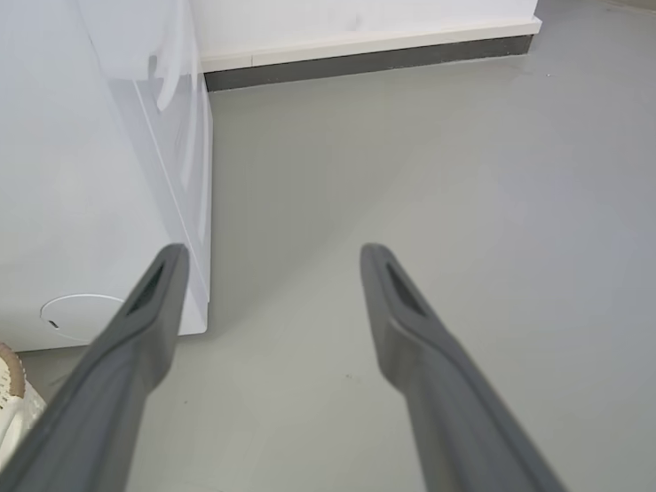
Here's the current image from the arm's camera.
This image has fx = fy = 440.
### For this image, determine the depth of the dark skirting seen at 367,59. Give it in mm.
912mm

### Is the point at 128,264 out past 700mm from the camera? Answer yes or no.
No

### how about the point at 433,24, is it farther than 2000mm from the camera
Answer yes or no.
No

